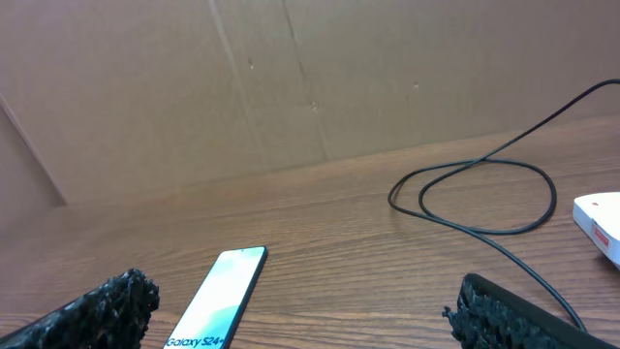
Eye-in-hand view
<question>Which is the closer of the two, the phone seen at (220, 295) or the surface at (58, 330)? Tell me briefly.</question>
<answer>It looks like the surface at (58, 330) is nearer.</answer>
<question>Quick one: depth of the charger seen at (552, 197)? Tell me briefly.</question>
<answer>It's 35.8 cm away.</answer>
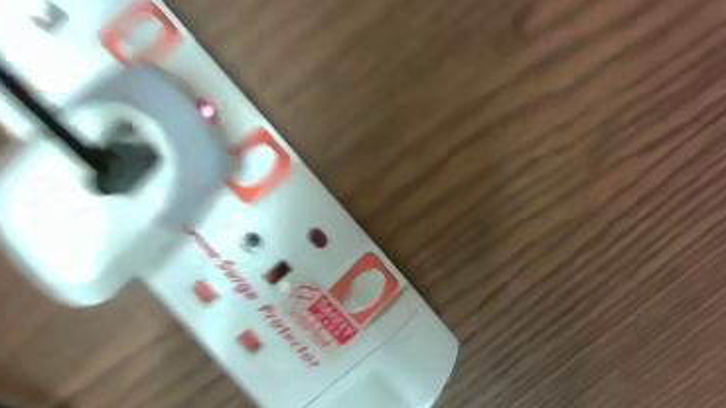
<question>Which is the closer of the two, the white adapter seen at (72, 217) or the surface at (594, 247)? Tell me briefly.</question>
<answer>It looks like the white adapter seen at (72, 217) is nearer.</answer>
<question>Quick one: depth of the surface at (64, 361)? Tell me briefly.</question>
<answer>It's 22.3 cm away.</answer>
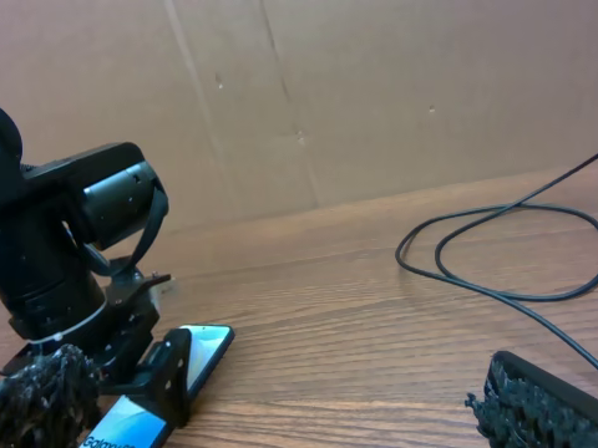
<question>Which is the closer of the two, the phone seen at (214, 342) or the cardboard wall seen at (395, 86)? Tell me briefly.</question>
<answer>It looks like the phone is nearer.</answer>
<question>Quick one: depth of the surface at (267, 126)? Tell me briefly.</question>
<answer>It's 60.3 cm away.</answer>
